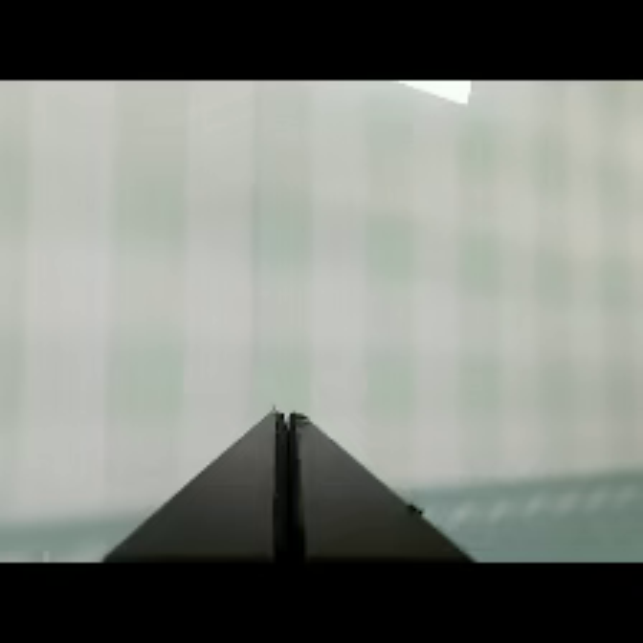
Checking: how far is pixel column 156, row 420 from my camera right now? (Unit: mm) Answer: 347mm.
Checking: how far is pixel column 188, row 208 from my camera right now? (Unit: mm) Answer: 361mm.
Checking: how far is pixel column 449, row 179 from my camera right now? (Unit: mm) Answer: 456mm.
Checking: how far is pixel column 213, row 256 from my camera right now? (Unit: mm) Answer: 368mm.
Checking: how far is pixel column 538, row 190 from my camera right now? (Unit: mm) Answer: 501mm.
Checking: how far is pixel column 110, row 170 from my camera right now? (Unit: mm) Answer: 340mm.
